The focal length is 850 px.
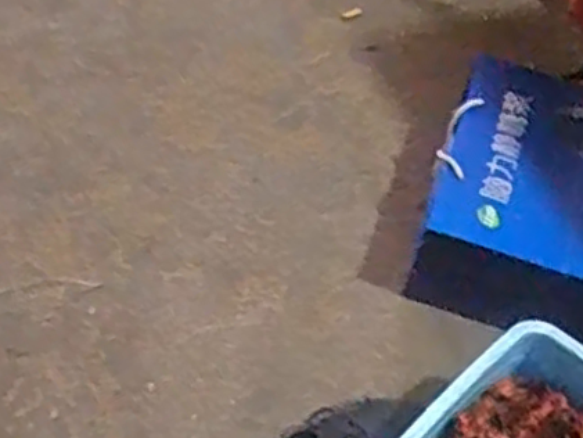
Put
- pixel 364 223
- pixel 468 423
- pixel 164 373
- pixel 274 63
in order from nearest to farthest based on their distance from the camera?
pixel 468 423, pixel 164 373, pixel 364 223, pixel 274 63

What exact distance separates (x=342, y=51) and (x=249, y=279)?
434 millimetres

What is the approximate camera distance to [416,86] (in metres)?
1.258

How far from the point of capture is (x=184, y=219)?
110.3cm

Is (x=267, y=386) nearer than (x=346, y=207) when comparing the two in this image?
Yes

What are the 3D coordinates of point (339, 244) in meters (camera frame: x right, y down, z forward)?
(0.062, 0.033, 1.112)

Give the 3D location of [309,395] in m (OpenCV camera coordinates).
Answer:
(0.019, 0.200, 0.970)

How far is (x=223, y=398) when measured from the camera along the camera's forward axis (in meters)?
0.965

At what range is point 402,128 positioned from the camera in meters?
1.213

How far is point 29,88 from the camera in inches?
47.58

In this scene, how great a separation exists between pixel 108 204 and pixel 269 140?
0.868ft

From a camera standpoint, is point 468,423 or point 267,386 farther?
point 267,386

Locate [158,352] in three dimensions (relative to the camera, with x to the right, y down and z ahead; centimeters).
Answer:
(-15.6, 15.7, 98.7)

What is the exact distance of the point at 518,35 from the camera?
1360mm

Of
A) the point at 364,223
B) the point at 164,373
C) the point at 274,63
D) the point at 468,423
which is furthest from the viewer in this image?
the point at 274,63

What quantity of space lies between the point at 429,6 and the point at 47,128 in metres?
0.639

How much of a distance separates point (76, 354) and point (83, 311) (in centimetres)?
5.8

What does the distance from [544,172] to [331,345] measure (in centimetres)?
32.4

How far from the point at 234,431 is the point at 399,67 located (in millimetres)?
625

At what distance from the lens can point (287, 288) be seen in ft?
3.531

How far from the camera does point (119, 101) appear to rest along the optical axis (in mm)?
1222

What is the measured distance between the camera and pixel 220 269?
107.9cm

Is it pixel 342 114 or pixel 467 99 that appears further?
pixel 342 114
